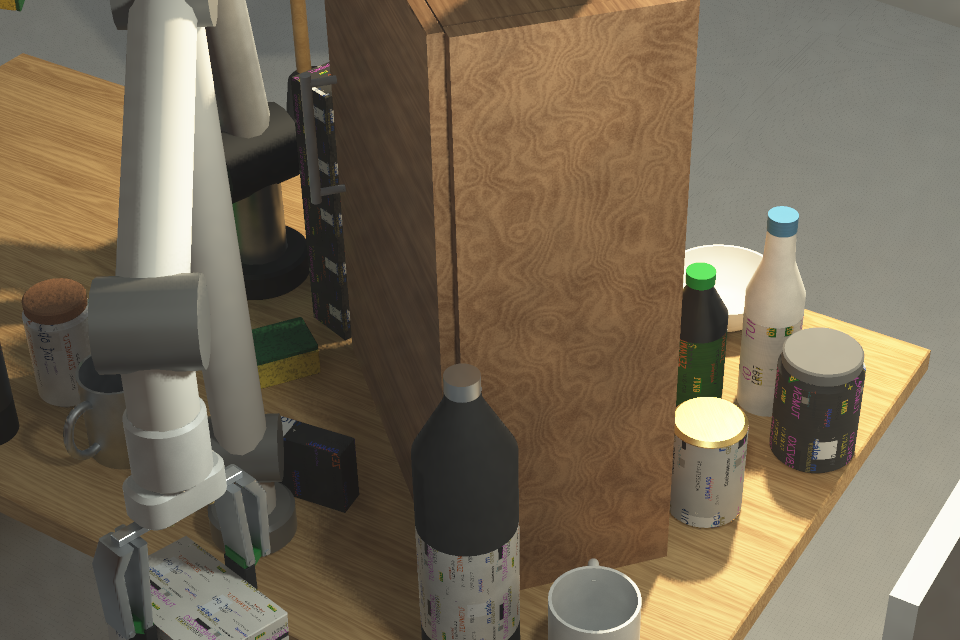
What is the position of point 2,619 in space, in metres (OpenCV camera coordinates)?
(-0.758, 0.476, 2.782)

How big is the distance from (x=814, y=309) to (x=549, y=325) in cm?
203.4

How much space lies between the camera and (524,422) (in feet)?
4.942

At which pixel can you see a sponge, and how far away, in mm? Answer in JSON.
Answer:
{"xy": [285, 352], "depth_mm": 1860}

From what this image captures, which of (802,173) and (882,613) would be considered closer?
(882,613)

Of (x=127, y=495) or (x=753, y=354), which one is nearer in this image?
(x=127, y=495)

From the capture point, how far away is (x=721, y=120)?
3.982 meters

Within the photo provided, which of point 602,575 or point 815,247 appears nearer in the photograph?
point 602,575

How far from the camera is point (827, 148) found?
3.875 metres

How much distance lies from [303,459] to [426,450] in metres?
0.316

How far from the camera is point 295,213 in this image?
7.042 ft

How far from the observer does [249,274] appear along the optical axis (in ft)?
6.506

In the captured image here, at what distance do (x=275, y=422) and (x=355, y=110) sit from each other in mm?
298

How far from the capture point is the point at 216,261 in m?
1.431

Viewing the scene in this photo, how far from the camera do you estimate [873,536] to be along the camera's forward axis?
289.1cm

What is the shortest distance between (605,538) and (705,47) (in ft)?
9.240

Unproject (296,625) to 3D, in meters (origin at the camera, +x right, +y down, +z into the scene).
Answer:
(-0.167, 0.278, 1.596)

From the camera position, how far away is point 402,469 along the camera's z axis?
5.740 feet
